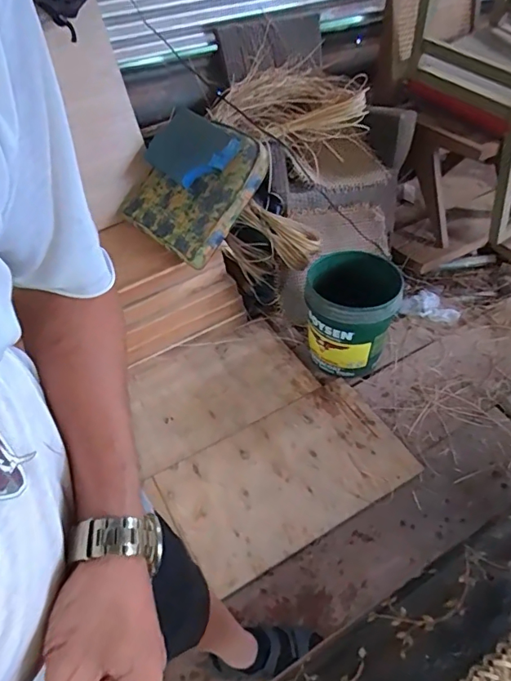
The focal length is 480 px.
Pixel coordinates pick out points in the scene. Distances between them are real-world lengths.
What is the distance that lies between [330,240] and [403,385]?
55.7 centimetres

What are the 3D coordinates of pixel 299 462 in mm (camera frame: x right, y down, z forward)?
(125, 348, 1369)

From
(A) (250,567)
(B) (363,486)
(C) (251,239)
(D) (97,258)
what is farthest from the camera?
(C) (251,239)

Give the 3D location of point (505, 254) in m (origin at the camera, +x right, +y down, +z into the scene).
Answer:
(1.056, -0.363, 2.023)

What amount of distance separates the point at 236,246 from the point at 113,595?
151.1cm

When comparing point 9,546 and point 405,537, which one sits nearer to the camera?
point 9,546

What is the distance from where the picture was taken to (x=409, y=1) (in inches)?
75.31

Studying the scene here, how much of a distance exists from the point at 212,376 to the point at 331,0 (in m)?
1.673

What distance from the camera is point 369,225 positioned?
5.955 ft

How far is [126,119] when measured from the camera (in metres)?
1.666

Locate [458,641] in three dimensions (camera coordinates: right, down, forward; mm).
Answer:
(143, 212, 337)

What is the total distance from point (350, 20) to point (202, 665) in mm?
2387

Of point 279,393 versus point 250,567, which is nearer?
point 250,567

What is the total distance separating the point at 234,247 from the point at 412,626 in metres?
1.485

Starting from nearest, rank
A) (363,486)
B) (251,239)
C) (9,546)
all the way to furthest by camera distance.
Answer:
(9,546) < (363,486) < (251,239)

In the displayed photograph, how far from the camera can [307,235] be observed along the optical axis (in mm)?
1624

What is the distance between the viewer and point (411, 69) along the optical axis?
1977 mm

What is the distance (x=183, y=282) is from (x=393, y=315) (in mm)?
705

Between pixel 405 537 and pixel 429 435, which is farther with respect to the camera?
pixel 429 435

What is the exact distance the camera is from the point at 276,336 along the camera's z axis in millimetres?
1727

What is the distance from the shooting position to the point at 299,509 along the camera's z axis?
127.7 cm

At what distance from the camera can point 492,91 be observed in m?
1.690

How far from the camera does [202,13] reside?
1843 millimetres
